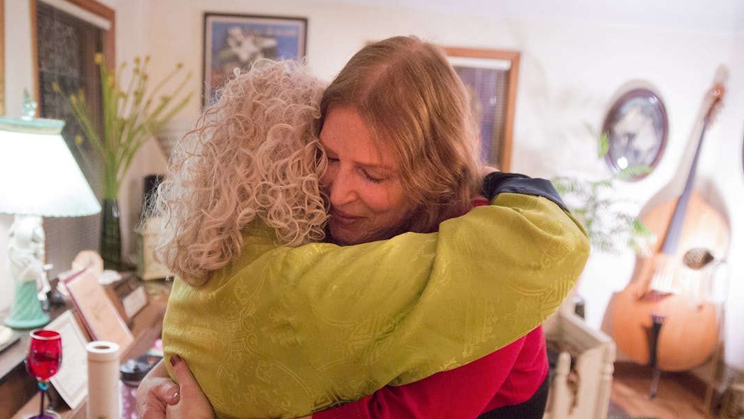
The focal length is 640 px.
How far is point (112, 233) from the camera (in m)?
2.756
